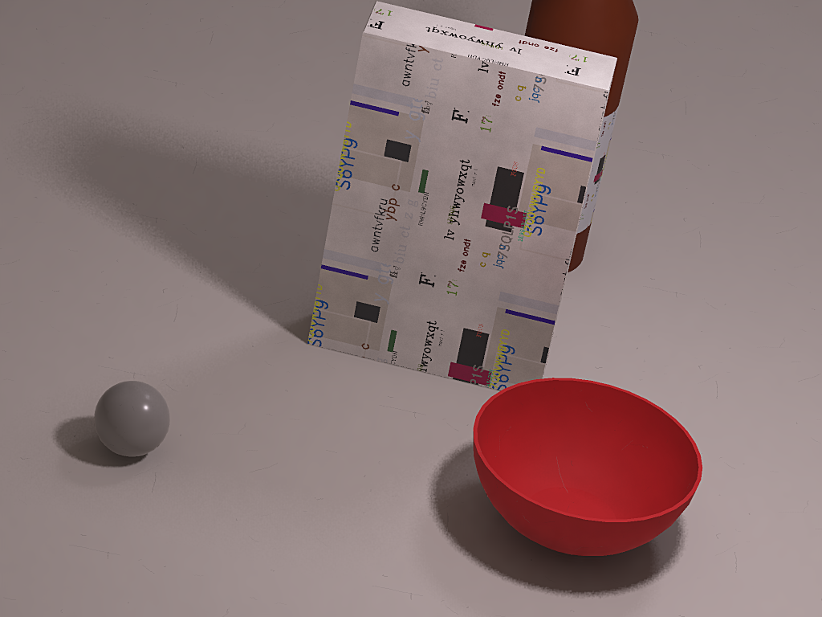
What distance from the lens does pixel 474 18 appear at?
3.04m

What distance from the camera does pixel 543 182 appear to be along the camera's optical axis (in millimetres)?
2442

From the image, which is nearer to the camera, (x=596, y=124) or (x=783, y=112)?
(x=596, y=124)

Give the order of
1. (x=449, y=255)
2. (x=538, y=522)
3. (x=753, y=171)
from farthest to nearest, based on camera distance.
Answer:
(x=753, y=171)
(x=449, y=255)
(x=538, y=522)

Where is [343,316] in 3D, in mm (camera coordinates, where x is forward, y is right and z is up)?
(2541, -53, -6)

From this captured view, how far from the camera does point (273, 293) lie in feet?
8.57

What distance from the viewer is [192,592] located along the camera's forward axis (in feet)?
7.51

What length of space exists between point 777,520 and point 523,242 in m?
0.29

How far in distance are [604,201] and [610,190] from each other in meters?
0.02

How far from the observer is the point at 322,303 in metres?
2.54

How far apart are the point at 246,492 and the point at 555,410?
0.25 m

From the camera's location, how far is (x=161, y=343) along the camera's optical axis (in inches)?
99.66

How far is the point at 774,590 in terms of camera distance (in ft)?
7.88

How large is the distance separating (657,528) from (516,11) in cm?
84.5

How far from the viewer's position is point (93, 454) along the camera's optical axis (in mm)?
2402

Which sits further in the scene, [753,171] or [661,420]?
[753,171]

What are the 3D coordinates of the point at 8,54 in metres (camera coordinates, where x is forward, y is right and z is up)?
(2.850, -0.357, 0.226)
